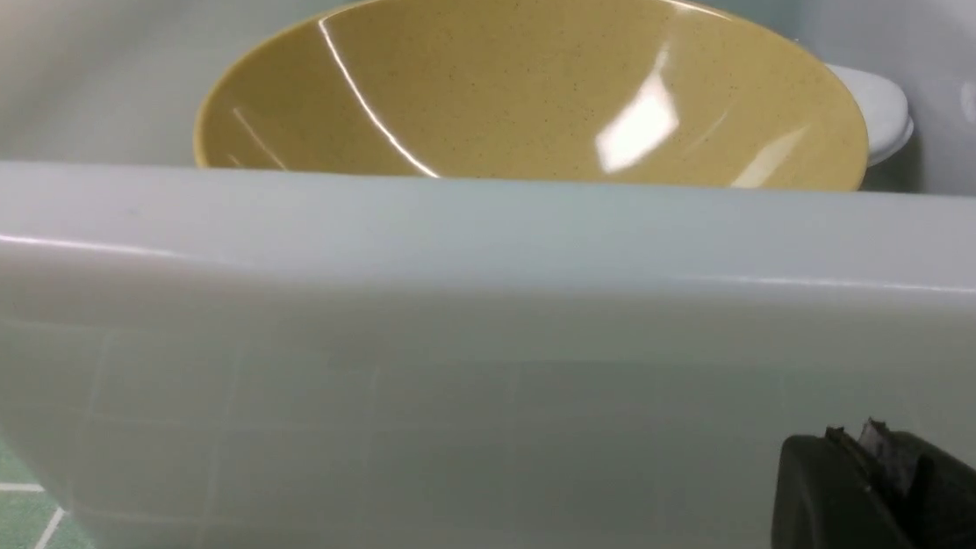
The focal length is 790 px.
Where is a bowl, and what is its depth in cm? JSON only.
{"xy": [527, 81], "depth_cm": 35.3}
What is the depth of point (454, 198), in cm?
13.6
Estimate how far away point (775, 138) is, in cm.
29.0
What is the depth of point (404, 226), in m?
0.13
